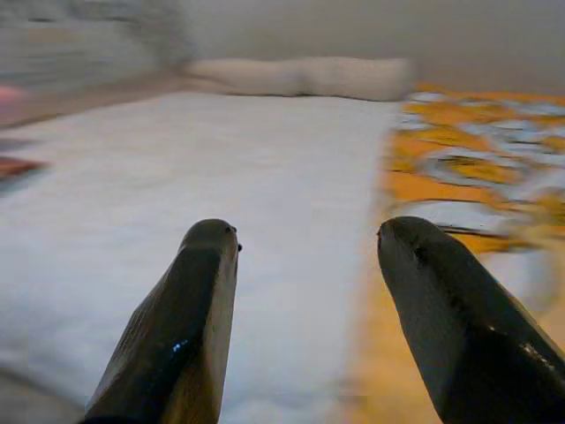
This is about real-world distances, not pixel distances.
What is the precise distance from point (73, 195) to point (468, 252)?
0.568 m

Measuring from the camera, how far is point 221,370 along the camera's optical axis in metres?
0.072

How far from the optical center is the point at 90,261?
38.4 cm

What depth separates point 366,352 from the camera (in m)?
0.259

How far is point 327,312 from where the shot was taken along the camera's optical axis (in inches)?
11.74

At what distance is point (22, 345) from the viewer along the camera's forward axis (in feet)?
1.025

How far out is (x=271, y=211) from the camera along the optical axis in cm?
47.3

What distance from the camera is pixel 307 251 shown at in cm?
38.0

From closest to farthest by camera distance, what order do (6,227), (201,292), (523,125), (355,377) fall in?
1. (201,292)
2. (355,377)
3. (6,227)
4. (523,125)

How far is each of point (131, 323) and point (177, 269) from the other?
0.012 meters

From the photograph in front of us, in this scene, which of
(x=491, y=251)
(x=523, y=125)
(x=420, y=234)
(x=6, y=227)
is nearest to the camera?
(x=420, y=234)

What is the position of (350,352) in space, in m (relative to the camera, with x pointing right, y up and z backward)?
(0.050, -0.107, -0.262)

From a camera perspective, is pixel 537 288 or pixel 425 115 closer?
pixel 537 288

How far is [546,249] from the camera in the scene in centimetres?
35.2

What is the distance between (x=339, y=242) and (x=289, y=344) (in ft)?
0.470

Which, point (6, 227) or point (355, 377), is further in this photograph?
point (6, 227)

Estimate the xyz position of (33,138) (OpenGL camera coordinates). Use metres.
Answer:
(-0.574, 0.159, -0.820)

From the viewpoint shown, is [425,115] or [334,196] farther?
[425,115]

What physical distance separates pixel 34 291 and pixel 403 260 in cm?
38.8

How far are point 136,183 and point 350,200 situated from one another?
33.4cm

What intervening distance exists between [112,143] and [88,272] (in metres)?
0.513

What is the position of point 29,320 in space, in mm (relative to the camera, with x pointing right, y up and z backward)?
(-232, -104, -328)

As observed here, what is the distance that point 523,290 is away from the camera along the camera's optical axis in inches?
11.76
